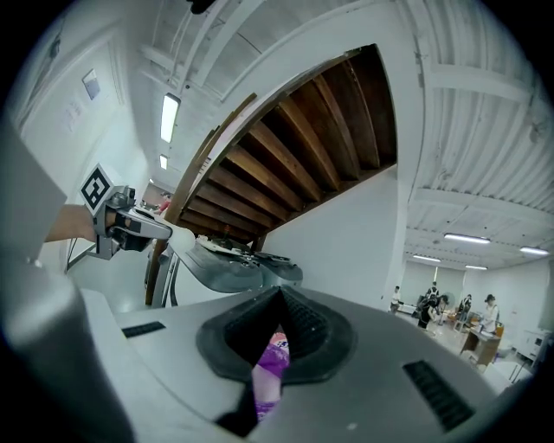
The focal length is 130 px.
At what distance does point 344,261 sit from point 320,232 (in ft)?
1.458

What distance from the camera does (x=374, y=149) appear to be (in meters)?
1.039

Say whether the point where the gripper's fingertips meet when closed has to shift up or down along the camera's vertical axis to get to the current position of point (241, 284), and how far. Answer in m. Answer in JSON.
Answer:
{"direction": "down", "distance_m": 0.279}

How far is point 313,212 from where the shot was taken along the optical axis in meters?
1.696

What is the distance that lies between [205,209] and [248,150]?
0.910 m

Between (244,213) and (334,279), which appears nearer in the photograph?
(334,279)

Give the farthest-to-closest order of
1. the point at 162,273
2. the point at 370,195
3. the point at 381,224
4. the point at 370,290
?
the point at 370,195 → the point at 381,224 → the point at 370,290 → the point at 162,273

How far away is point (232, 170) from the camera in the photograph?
1.156 meters

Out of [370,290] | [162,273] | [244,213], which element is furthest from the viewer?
[244,213]

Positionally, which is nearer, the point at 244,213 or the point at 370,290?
the point at 370,290

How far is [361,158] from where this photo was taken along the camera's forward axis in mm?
1244

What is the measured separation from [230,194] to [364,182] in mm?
1617

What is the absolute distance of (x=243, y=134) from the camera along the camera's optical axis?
817 mm

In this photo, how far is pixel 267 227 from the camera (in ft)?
6.660

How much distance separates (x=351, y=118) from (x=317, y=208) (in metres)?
1.092

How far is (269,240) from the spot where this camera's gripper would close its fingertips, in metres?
1.932

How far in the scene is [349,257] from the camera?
1.276m

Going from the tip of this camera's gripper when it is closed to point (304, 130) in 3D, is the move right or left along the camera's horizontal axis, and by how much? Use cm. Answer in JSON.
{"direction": "right", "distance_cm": 20.0}

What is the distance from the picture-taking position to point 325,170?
4.039 feet

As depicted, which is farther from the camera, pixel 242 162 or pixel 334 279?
pixel 334 279

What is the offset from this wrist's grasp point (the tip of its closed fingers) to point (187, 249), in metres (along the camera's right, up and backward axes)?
(-0.178, -0.004, -0.122)

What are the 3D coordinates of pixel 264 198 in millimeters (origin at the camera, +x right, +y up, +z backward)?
(-182, 278, -1553)

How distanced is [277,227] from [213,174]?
1.186m

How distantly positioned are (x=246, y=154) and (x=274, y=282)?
1.172 m

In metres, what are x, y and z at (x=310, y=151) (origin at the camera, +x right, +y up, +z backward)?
(0.270, 0.613, -1.050)

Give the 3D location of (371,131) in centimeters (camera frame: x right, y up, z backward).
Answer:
(81.4, 80.0, -87.1)

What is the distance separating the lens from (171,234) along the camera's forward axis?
0.678 ft
